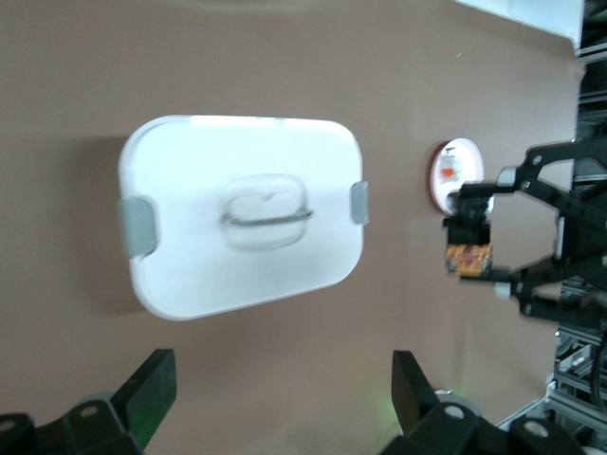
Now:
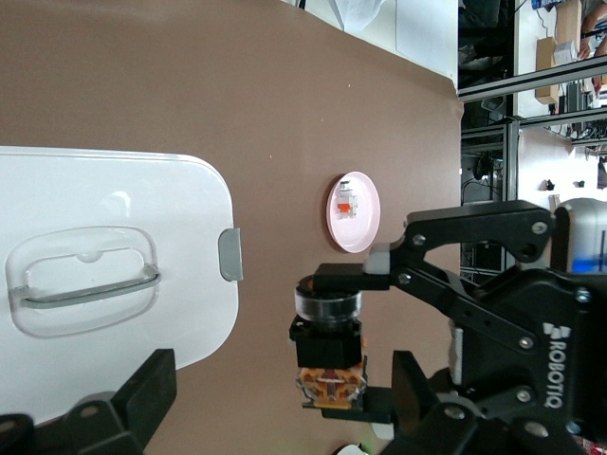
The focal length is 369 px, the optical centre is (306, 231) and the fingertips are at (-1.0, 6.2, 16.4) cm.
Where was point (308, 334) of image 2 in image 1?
[456, 223]
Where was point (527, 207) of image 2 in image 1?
out of view
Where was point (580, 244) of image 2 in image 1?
out of view
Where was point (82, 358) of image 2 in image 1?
[261, 269]
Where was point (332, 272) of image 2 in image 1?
[474, 183]
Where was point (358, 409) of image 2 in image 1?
[486, 276]
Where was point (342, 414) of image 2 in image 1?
[474, 279]
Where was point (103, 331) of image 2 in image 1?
[273, 251]
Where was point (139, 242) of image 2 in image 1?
[297, 187]
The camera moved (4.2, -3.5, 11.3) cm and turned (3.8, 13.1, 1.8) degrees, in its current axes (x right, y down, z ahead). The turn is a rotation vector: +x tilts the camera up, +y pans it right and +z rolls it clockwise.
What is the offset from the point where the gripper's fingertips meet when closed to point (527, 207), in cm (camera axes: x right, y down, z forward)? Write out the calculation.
Same point in image 1: out of view, so can't triangulate
Depth ≈ 16.7 cm
Right of the camera = (x - centre x) · depth / focal length = (527 - 306) · 16.7 / 369 = 10.0 cm
Down from the camera = (y - centre y) · depth / focal length = (207 - 231) · 16.7 / 369 = -1.1 cm
From the fingertips = (right, down, depth) - fingertips = (10.0, -1.1, 16.7) - (-1.0, 6.2, 16.4) = (11.0, -7.3, 0.3) cm
If I closed now, would that point be between the fingertips? no
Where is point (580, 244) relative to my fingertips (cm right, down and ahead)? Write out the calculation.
Same point in image 1: out of view, so can't triangulate
Depth ≈ 18.4 cm
Right of the camera ≈ 13.9 cm
Down from the camera ≈ 0.6 cm
From the fingertips = (right, down, depth) - fingertips = (13.9, 0.6, 18.4) - (-1.0, 6.2, 16.4) = (14.9, -5.6, 2.0) cm
If I closed now, would that point be between the fingertips? no
